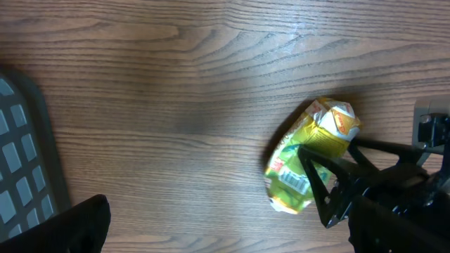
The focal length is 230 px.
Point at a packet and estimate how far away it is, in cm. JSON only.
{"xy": [324, 130], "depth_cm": 23.4}
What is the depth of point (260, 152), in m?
0.29
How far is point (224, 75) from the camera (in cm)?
26.2
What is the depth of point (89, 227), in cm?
8.2
